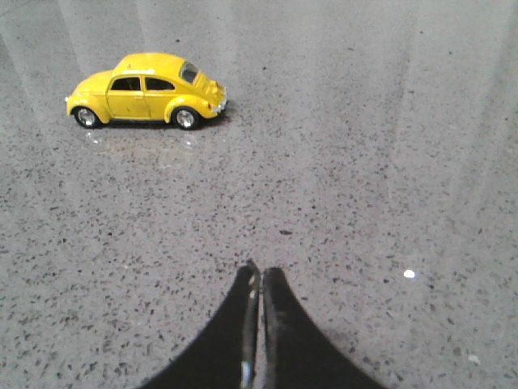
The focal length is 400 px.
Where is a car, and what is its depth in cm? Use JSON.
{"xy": [154, 87], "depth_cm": 25.7}
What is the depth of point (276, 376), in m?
0.064
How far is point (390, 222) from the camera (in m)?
0.193
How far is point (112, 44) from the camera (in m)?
0.417
